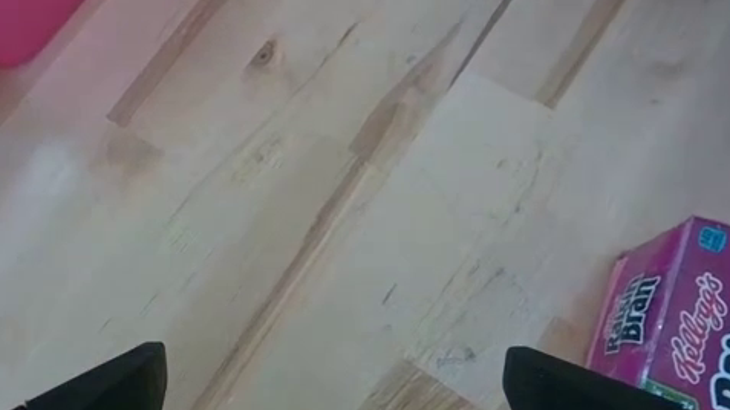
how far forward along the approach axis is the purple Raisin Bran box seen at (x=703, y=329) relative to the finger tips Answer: 43 mm
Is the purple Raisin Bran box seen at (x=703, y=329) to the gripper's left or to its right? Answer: right
